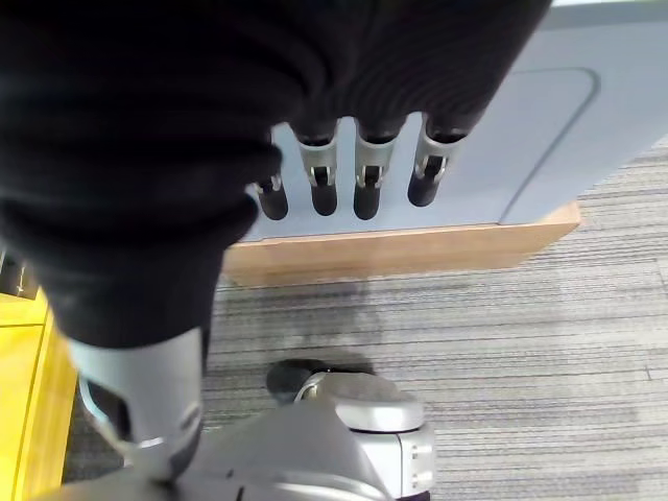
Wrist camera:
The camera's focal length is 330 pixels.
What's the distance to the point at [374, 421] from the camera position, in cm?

26.5cm

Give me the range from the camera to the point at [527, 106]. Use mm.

241mm

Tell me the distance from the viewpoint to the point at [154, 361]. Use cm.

6.3cm

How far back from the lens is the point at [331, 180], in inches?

5.8in

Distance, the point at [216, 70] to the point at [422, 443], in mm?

298mm

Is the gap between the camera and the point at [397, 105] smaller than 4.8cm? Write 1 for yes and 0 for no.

0

